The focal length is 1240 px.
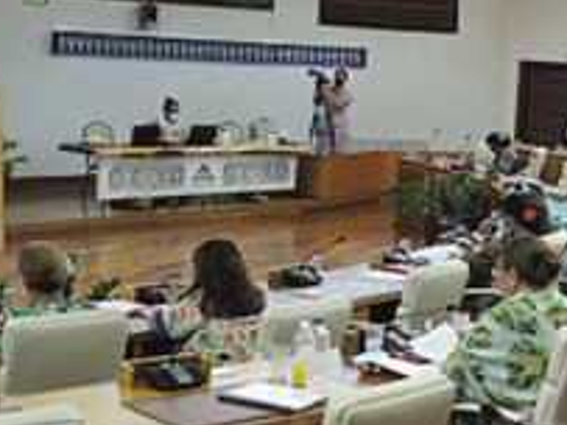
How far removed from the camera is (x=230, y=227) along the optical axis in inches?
533

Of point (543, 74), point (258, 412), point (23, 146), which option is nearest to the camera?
point (258, 412)

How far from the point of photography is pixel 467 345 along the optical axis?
169 inches

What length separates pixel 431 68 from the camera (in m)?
19.1

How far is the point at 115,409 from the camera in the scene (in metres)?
4.05

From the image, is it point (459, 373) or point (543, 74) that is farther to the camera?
point (543, 74)

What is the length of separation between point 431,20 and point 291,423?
51.1 ft

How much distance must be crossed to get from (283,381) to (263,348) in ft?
1.96

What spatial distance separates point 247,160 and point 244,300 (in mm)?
10136

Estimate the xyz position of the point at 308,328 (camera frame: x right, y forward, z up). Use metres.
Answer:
(0.09, 4.44, -0.41)

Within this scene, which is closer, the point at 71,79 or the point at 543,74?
the point at 71,79

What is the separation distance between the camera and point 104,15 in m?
15.9

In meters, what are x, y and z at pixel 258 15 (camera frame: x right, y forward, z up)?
(-0.31, 17.26, 2.65)

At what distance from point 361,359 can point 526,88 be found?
16.1 metres

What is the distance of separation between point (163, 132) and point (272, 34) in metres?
3.59

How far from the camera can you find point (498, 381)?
4244 millimetres

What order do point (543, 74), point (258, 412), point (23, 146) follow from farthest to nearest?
1. point (543, 74)
2. point (23, 146)
3. point (258, 412)

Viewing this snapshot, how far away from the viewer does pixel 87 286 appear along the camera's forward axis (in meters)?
10.1

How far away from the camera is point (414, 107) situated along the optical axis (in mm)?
19105

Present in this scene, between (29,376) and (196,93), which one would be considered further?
(196,93)

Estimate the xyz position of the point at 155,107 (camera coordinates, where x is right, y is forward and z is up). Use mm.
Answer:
(-1609, 16558, 1331)

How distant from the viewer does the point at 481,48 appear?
1962cm

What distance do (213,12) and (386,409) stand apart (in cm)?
1397
